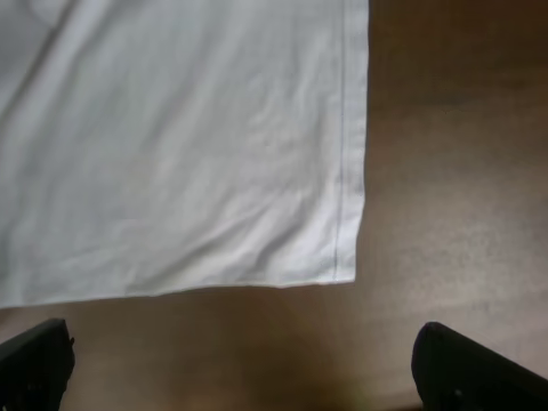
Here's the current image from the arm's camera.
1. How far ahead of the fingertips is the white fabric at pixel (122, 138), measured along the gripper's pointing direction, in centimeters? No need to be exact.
24 cm.
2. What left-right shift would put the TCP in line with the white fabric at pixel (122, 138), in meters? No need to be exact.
0.10 m left.
